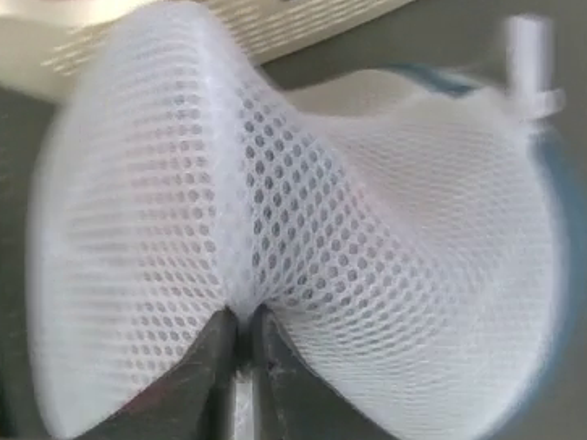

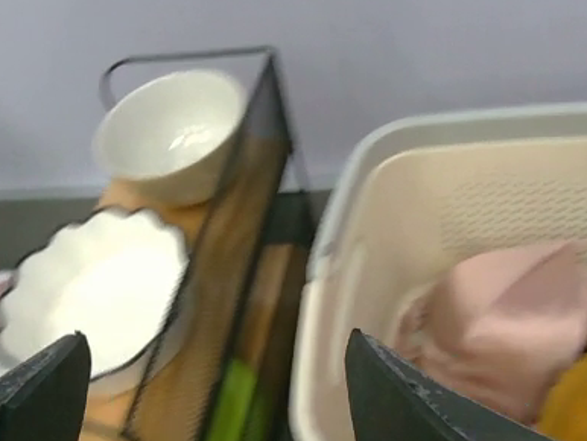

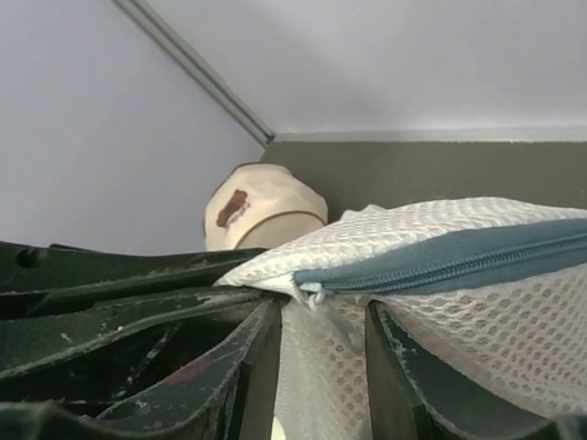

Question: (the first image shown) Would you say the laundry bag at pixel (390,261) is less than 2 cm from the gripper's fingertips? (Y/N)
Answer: N

